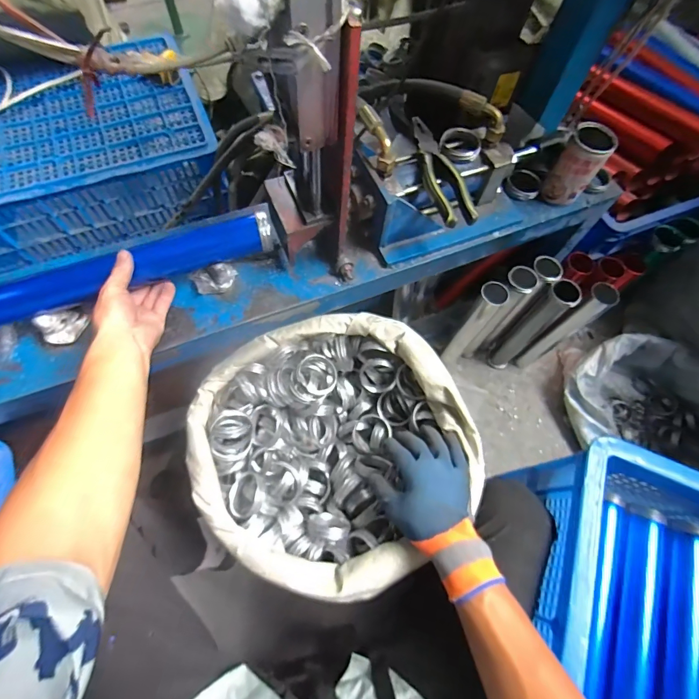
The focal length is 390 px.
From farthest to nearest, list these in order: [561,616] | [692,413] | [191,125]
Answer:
[692,413], [191,125], [561,616]

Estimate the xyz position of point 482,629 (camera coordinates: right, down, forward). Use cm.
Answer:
(12.4, 26.0, 38.1)

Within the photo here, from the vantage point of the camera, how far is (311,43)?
0.284 m

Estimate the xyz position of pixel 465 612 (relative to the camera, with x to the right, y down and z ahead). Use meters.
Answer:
(0.113, 0.256, 0.397)

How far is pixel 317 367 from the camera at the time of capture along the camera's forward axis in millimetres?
579

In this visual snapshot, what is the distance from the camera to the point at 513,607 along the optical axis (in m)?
0.404

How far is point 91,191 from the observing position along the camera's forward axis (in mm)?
777

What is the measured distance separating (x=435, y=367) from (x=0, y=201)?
866 mm

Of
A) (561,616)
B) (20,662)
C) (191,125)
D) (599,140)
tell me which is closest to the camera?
(20,662)

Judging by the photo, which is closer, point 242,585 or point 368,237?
point 368,237

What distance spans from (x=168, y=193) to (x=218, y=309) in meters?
0.498

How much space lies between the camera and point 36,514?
29.1 centimetres

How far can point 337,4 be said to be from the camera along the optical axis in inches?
10.70

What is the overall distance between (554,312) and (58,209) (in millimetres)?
1050

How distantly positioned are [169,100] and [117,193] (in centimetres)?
24.7

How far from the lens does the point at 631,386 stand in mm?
989

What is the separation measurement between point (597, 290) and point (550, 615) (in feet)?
1.881

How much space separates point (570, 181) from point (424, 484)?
515 mm

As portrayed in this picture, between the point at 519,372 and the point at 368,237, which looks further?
the point at 519,372

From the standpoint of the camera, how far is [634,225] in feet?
2.483

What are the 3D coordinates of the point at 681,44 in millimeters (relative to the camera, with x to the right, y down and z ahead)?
(709, -654, 802)

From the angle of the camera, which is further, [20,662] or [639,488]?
[639,488]

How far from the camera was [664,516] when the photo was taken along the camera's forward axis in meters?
0.579
